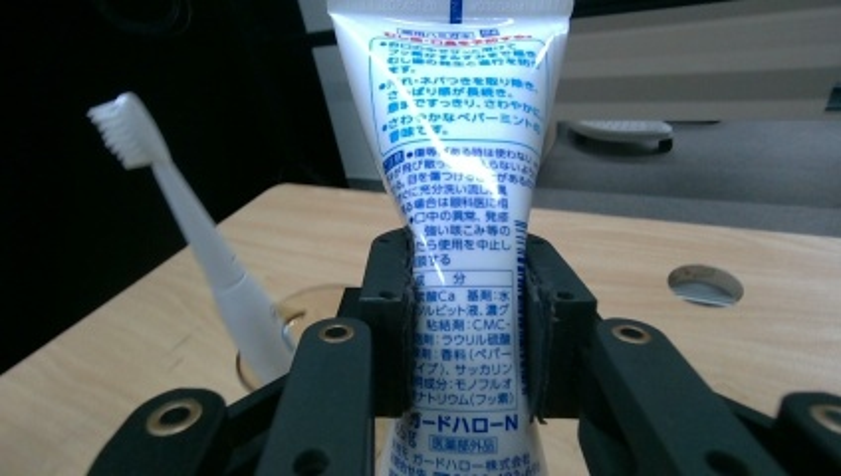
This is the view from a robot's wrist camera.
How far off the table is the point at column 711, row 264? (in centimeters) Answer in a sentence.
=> Its height is 0.0 cm.
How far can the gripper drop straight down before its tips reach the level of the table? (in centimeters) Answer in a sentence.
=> I'd estimate 18.4 cm.
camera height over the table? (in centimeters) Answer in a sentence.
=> The camera is at 25.2 cm.
